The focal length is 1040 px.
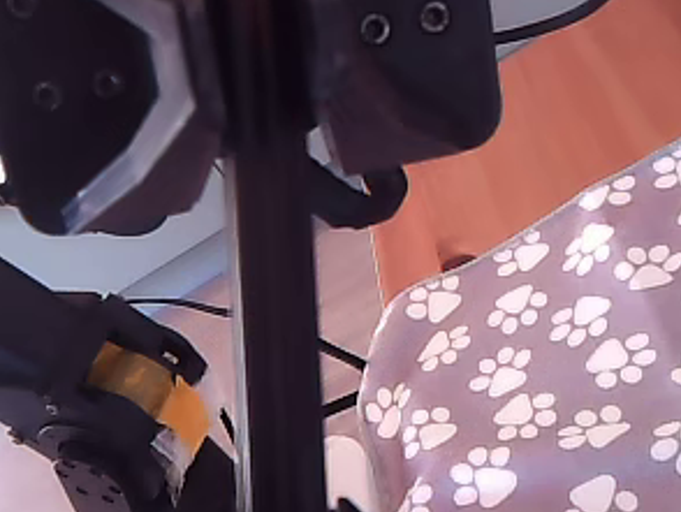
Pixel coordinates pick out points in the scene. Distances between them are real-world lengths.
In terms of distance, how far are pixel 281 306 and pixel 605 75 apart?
2.007ft

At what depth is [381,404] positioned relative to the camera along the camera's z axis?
1.865 ft

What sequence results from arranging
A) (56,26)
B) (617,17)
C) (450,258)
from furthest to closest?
(617,17), (450,258), (56,26)

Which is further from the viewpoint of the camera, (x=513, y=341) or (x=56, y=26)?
(x=513, y=341)

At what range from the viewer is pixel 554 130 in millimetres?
671

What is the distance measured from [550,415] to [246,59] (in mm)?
407

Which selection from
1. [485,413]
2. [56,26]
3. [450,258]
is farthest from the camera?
[450,258]

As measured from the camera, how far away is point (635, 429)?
46.1 cm

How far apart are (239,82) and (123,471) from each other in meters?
0.367

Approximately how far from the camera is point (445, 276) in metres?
0.613

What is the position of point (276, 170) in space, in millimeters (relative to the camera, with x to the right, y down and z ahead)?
(-7, -9, 113)

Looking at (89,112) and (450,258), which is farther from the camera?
(450,258)

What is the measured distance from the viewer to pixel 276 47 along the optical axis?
115mm

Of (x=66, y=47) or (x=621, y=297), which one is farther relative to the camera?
(x=621, y=297)

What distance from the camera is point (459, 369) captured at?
55.4cm

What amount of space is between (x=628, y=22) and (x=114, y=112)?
602 mm

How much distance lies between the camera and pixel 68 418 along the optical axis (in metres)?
0.445

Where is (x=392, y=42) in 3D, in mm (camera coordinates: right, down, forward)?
(8, -34, 170)

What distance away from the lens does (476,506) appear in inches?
18.80

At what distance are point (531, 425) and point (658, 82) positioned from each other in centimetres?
25.5

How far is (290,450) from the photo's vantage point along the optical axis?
10.8 centimetres

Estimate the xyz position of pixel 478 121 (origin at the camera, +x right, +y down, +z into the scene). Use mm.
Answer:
(22, -22, 175)

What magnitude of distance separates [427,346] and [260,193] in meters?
0.475
